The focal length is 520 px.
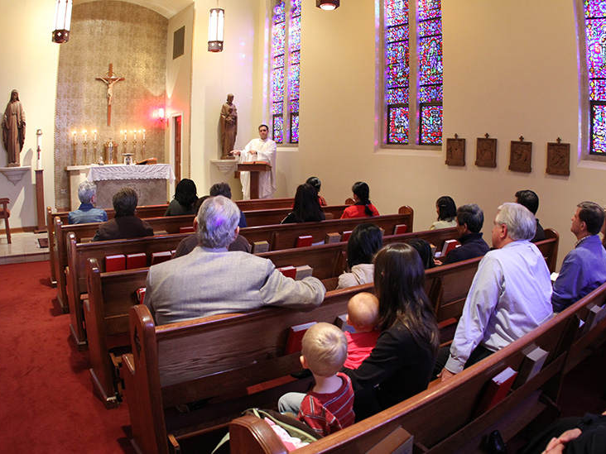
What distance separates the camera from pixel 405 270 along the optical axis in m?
1.92

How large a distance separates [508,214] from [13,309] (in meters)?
4.44

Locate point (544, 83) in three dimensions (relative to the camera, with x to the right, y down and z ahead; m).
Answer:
(2.73, -1.63, 5.88)

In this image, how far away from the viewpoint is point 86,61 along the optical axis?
1063 centimetres

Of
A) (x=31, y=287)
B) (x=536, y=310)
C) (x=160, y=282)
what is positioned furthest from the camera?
(x=31, y=287)

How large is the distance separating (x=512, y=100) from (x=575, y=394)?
409 centimetres

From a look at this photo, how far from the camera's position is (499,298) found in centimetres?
247

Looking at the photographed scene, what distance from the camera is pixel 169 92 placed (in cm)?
1147

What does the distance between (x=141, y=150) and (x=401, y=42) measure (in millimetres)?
6259

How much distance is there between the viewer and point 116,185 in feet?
30.6

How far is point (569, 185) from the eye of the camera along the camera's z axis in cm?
571

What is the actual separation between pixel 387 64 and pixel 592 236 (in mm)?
5769

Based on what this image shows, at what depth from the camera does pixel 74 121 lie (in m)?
10.6

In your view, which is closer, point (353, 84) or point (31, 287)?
point (31, 287)

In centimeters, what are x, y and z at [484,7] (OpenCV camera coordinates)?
(227, -276, 651)

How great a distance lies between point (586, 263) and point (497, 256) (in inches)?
36.0

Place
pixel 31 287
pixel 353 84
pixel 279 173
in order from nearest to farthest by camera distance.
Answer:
pixel 31 287 < pixel 353 84 < pixel 279 173

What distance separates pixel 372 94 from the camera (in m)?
8.29

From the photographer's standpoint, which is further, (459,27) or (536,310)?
(459,27)

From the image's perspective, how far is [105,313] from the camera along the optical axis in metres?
3.19

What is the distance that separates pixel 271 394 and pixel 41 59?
8.35 meters

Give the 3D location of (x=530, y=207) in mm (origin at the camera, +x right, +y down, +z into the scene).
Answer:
(1823, -153, 4169)
